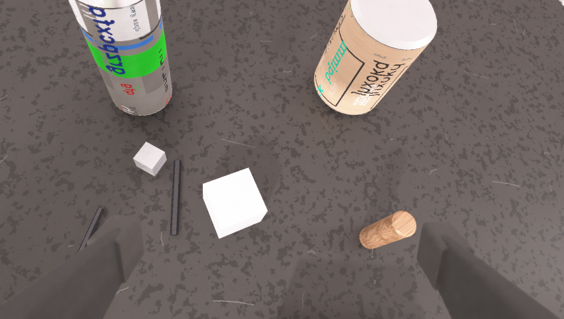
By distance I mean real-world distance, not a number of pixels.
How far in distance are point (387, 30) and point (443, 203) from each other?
180 mm

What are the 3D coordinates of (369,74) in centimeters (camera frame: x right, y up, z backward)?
(7.4, 7.2, -30.0)

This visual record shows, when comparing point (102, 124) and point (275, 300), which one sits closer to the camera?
point (275, 300)

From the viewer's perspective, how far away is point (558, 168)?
0.395 meters

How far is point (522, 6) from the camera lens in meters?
0.493

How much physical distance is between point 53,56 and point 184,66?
11.6 centimetres

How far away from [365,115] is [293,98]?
3.04 inches

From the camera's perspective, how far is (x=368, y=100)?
0.336m

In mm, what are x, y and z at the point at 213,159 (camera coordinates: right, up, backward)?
(-61, 0, -318)

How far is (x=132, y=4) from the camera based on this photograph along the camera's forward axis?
206 mm

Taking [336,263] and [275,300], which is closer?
[275,300]

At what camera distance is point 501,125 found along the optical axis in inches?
15.84

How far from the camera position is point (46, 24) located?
336mm

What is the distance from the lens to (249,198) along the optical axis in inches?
10.71

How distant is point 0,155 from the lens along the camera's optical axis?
0.930 feet

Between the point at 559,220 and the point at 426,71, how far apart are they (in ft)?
0.683

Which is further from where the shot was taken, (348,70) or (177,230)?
(348,70)
